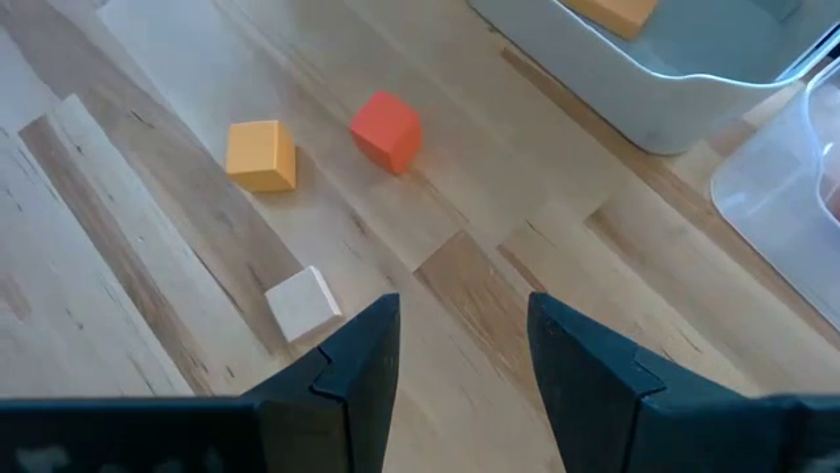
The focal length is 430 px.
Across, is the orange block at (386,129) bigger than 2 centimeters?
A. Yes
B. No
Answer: A
